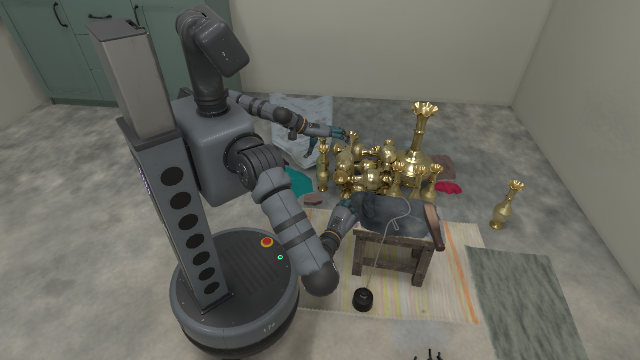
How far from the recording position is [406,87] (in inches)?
102.69

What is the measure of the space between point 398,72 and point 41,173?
7.903 feet

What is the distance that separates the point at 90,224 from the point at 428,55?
7.707 feet

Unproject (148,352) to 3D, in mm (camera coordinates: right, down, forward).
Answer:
(-607, 611, 1193)

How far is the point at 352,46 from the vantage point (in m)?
2.45

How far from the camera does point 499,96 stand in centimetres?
257.7

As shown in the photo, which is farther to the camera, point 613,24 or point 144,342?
point 613,24

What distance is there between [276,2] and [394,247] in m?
1.83

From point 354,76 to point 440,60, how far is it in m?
0.63

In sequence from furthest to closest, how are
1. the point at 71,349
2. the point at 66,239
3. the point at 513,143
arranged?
1. the point at 513,143
2. the point at 66,239
3. the point at 71,349

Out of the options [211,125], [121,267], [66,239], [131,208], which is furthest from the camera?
[131,208]

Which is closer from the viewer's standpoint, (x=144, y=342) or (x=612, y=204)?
(x=144, y=342)

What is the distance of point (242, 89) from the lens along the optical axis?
2765 mm

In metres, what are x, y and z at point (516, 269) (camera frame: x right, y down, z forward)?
(0.855, 0.389, 1.466)

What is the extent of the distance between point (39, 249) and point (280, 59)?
188.5cm

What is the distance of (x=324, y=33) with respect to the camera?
2414 millimetres

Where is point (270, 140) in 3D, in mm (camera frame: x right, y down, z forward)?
(-327, -261, 2226)

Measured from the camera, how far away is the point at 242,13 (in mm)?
2385

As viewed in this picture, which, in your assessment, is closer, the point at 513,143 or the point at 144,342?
the point at 144,342

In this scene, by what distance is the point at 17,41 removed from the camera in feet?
7.40

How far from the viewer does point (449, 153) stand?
2127 millimetres

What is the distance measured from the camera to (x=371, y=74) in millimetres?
2571

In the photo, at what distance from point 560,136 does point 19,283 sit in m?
2.80
